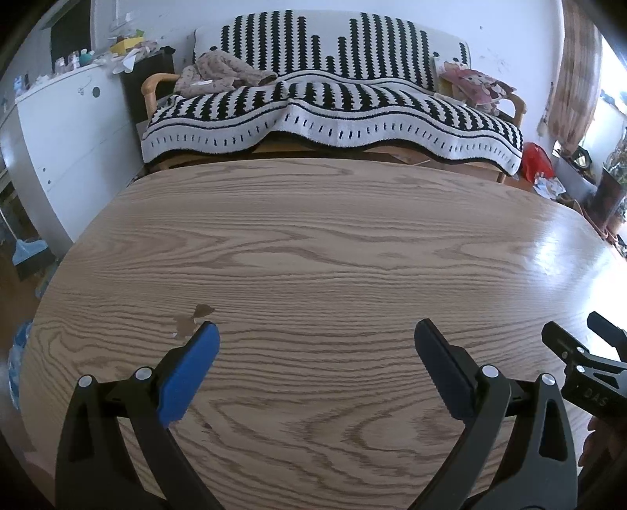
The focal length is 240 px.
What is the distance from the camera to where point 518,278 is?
0.687 feet

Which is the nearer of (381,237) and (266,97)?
(381,237)

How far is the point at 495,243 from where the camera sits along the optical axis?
0.249 m

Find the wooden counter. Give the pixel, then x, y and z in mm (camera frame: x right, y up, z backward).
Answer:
(333, 251), at (19, 3, -236)

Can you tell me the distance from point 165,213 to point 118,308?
150mm

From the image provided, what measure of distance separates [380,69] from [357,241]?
4.029 feet

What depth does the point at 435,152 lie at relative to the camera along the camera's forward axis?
0.776 m

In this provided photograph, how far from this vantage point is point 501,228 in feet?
0.884

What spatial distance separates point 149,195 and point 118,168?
46.64 inches

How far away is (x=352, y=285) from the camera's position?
0.208 meters

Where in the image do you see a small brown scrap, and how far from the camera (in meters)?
[204, 311], 0.188 meters

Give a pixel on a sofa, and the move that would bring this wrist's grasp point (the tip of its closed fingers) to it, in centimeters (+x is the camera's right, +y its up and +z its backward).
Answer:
(329, 114), offset (5.0, 49.4, -56.3)

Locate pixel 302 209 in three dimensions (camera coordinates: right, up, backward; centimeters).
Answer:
(-1.4, 5.3, -28.1)

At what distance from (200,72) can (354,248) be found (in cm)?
124.3

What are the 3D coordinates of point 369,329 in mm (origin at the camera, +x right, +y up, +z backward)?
(43, -58, -180)

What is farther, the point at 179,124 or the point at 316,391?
the point at 179,124

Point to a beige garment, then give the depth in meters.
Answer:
[223,73], 0.850 meters

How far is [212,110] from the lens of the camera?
680 mm

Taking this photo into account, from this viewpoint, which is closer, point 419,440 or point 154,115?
point 419,440

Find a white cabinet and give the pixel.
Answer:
(75,137)

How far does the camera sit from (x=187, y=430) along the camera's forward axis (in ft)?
0.389

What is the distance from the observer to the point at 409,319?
184 millimetres
